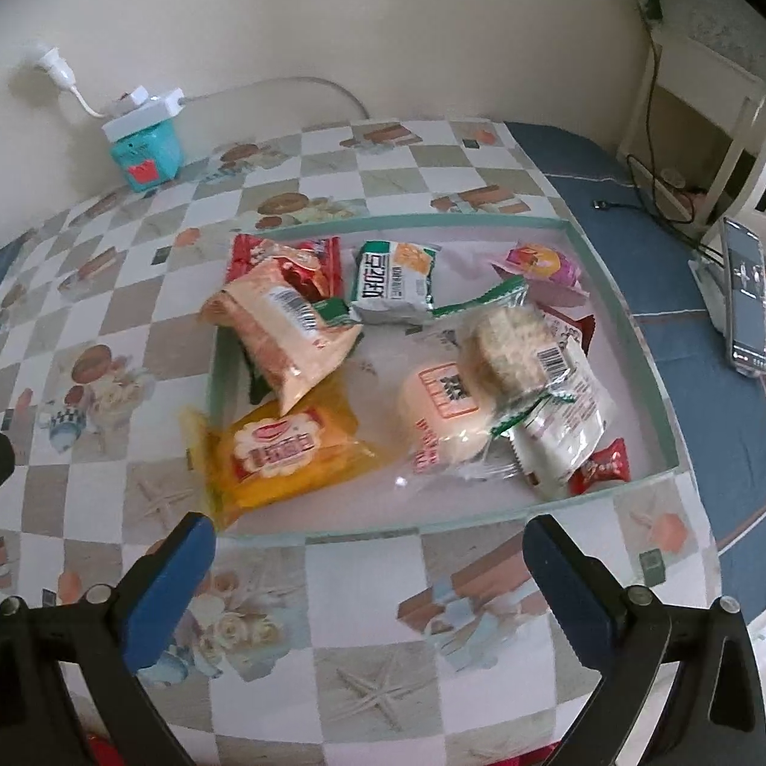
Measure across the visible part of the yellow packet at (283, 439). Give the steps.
Real size ~ 8.8 cm
Opposite edges: (201, 471), (353, 412)
Apparent size = sqrt((353 - 201)**2 + (471 - 412)**2) = 163 px
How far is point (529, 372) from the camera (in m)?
0.179
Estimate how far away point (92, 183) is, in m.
0.407
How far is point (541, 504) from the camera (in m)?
0.206
